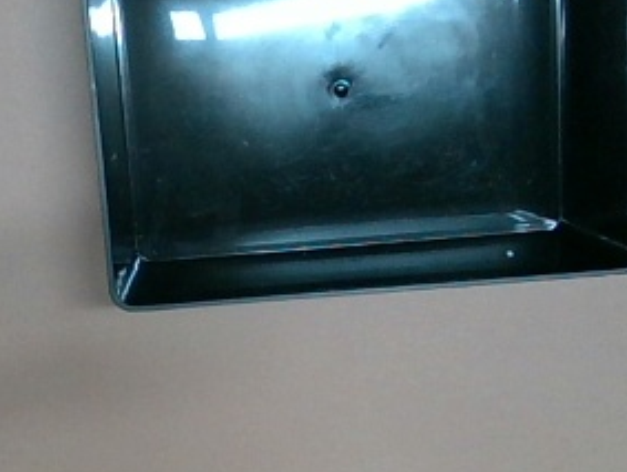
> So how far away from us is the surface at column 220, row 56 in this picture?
Around 59.0 cm.
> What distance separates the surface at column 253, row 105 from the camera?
Around 59.9 cm.
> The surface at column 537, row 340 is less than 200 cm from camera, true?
Yes.
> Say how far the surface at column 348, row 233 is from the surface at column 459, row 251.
Around 7.8 cm.
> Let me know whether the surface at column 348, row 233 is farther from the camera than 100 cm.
No.
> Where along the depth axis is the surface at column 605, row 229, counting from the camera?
Around 57.2 cm.
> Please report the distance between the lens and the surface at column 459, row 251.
Around 59.5 cm.
